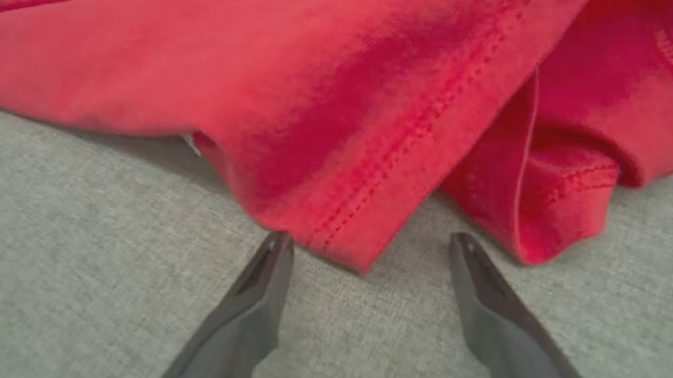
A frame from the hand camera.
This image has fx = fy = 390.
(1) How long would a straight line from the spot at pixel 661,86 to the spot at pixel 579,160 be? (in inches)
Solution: 1.1 inches.
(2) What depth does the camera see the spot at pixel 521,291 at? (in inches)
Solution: 3.8 inches.
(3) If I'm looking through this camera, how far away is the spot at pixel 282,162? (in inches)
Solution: 3.9 inches.
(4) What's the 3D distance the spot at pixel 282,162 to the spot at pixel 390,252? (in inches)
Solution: 1.5 inches.
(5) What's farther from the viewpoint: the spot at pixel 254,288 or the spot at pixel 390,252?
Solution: The spot at pixel 390,252.
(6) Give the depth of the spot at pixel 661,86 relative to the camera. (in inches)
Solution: 3.8 inches.
